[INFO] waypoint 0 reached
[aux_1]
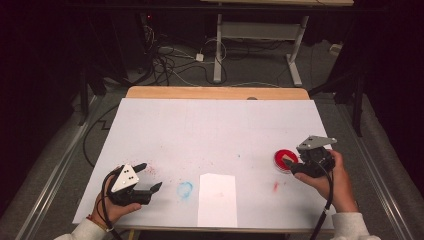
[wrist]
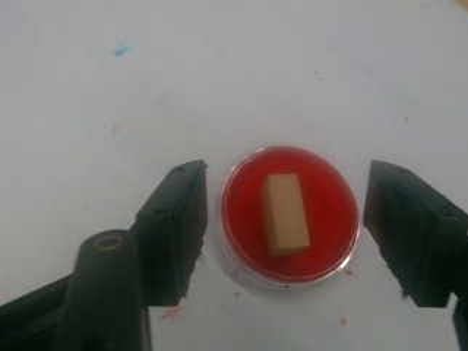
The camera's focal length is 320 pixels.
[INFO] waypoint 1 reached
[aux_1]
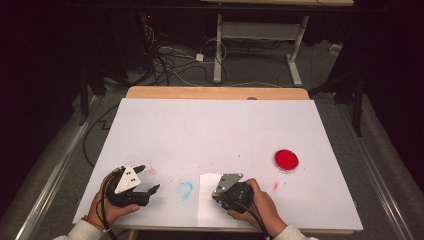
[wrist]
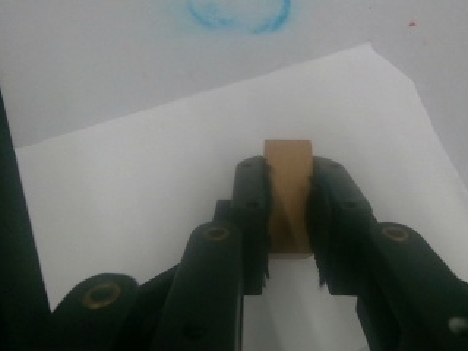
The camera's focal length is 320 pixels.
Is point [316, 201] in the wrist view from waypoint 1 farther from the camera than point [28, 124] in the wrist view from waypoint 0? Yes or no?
no
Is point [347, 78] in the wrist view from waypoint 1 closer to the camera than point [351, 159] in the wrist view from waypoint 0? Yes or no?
yes
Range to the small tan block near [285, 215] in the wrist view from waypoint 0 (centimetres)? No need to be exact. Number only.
15
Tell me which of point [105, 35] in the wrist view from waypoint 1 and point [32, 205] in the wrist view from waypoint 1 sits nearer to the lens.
point [32, 205] in the wrist view from waypoint 1
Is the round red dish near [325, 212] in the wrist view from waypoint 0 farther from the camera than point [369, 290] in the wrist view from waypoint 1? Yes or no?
yes
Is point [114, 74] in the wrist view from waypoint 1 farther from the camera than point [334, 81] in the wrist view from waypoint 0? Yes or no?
no
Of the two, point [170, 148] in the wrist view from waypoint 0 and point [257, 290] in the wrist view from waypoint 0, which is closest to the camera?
point [257, 290] in the wrist view from waypoint 0
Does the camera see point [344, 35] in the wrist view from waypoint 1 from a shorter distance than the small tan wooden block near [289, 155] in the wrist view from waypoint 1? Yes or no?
no
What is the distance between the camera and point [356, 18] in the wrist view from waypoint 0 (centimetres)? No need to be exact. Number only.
26
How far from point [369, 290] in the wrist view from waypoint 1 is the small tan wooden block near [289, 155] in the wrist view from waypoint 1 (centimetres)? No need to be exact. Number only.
5
